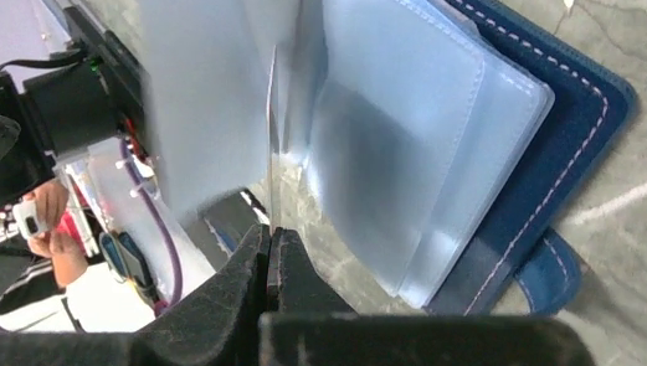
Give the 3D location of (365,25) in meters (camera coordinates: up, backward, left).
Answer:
(0.040, -0.136, -0.010)

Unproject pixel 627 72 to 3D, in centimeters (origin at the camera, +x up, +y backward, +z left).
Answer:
(2.0, -10.0, -5.5)

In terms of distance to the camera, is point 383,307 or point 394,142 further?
point 383,307

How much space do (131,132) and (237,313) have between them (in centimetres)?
35.0

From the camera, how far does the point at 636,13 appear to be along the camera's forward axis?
94 mm

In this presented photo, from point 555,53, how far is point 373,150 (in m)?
0.061

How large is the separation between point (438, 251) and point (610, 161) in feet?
0.172

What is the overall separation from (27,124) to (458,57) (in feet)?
1.149

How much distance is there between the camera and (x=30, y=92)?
0.373 m

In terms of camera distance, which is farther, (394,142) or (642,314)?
(394,142)

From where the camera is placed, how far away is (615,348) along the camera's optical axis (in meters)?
0.129

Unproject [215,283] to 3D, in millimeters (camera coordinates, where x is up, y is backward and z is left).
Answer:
(-19, -101, 20)

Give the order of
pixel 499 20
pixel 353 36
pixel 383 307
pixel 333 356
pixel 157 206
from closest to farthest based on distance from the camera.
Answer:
pixel 333 356, pixel 499 20, pixel 353 36, pixel 383 307, pixel 157 206

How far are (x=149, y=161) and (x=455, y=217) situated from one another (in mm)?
328

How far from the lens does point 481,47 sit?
11.0 centimetres

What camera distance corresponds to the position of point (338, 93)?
0.523 feet

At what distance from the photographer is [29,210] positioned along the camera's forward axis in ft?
3.745

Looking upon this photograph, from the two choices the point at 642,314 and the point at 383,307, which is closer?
the point at 642,314

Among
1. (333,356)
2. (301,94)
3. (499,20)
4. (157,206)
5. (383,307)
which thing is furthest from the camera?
(157,206)

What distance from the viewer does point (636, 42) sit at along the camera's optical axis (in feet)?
0.316

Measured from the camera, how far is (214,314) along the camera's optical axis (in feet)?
0.277

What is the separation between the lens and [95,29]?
41.7 centimetres

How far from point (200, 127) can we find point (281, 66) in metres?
0.033
